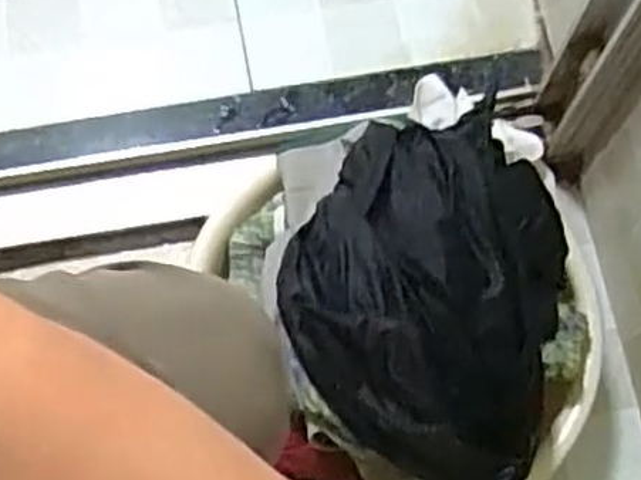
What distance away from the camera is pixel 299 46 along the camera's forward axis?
931 millimetres

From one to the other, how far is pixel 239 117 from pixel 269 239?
6.84 inches

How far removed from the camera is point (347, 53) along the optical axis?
93.3cm

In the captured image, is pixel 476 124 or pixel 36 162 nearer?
pixel 476 124

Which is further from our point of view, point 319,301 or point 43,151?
point 43,151

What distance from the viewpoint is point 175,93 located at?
939 mm

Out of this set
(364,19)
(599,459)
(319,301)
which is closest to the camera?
(319,301)

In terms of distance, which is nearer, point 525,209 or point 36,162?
point 525,209

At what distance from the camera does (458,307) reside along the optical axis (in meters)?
0.62

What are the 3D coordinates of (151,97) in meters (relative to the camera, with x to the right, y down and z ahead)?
(-0.172, -0.145, 0.946)

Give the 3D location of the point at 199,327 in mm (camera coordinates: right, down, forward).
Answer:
(-46, 33, 352)

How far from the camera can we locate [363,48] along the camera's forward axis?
926 millimetres

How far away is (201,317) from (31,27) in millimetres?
659

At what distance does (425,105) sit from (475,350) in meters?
0.23

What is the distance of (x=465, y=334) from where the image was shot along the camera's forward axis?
0.61 metres

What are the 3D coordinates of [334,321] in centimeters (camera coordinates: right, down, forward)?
(0.9, 5.3, 60.6)

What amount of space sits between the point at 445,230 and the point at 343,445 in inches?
6.44

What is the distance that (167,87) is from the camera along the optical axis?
0.94 m

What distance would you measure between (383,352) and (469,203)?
124 mm

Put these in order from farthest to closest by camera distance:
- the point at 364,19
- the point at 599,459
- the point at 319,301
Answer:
the point at 364,19, the point at 599,459, the point at 319,301

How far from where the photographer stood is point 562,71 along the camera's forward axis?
805 mm

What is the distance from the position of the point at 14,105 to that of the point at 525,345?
0.59m

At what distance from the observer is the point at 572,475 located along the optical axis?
0.78m
